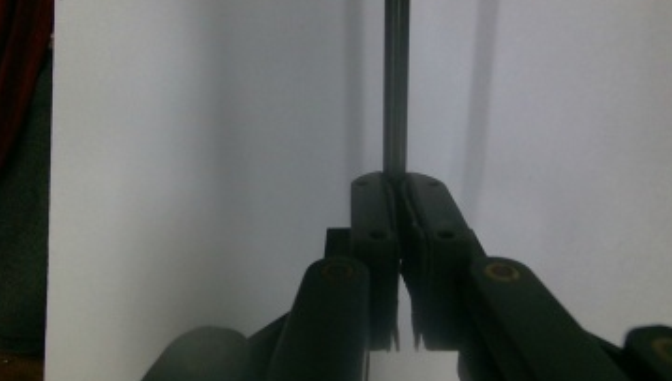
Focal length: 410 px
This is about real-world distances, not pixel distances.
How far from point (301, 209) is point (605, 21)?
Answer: I get 12.6 cm.
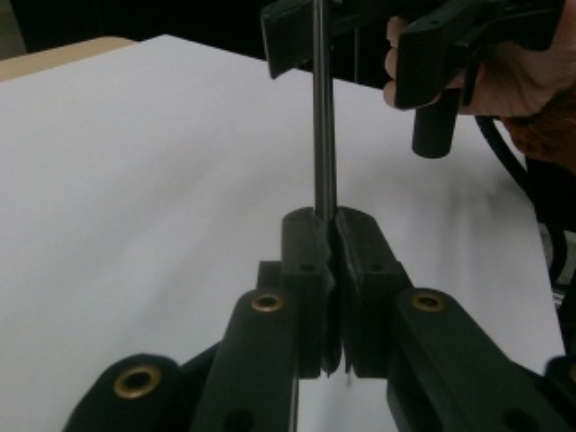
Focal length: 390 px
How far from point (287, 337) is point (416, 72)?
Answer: I get 8.8 cm.
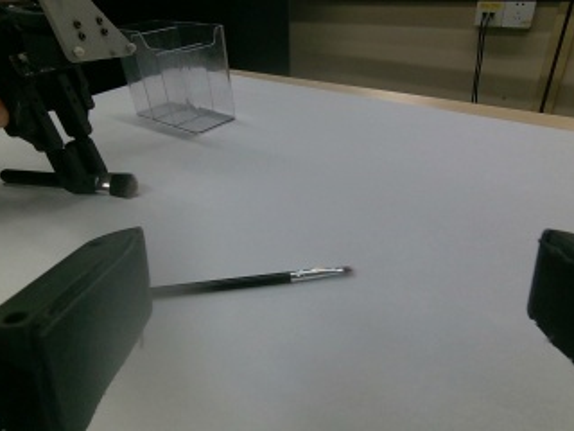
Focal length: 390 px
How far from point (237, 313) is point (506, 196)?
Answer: I get 20.8 cm.
